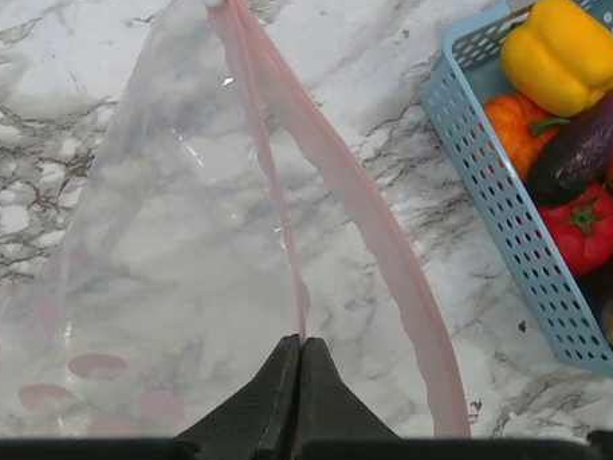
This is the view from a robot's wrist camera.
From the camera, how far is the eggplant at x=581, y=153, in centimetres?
About 36.7 cm from the camera.
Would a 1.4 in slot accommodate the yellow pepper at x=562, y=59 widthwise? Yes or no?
No.
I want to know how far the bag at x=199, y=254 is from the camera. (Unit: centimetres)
The camera is 41.9 cm from the bag at x=199, y=254.
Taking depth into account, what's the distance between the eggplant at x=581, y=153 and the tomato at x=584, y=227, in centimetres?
It's about 5.9 cm.
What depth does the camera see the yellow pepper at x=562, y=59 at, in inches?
14.9 in from the camera.
